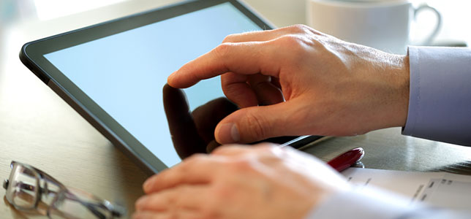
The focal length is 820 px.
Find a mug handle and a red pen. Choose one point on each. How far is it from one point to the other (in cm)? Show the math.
Mug handle: pixel (436, 26), depth ≈ 90.7 cm
Red pen: pixel (347, 159), depth ≈ 65.7 cm
Difference across the image ≈ 18.7 cm
Depth difference = 90.7 − 65.7 = 25.0 cm
Total distance = √(difference across the image² + depth difference²) = √(18.7² + 25.0²) = 31.2 cm
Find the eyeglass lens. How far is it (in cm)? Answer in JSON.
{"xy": [23, 187], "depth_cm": 64.2}
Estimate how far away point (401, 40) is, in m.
0.873
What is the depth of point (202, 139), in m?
0.663
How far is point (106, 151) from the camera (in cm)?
72.2
